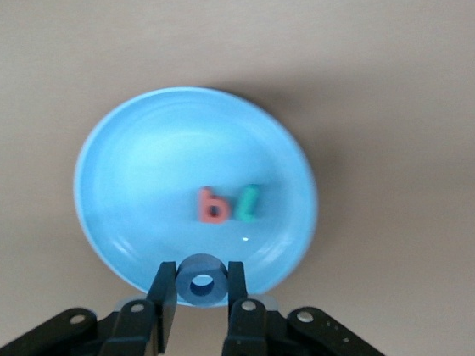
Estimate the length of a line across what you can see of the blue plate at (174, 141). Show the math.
Real size ≈ 19.4 cm
Edge pixels: (74, 187), (315, 191)
Size in the image = √((315 - 74)² + (191 - 187)²) = 241 px
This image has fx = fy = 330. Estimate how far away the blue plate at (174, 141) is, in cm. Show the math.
Distance from the camera = focal length × real size / size in the image = 330 × 19.4 / 241 = 26.6 cm
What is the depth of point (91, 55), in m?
0.26
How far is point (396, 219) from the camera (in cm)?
28.1
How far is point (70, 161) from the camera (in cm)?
29.1
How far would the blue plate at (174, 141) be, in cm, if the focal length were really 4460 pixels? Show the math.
Distance from the camera = focal length × real size / size in the image = 4460 × 19.4 / 241 = 359.0 cm
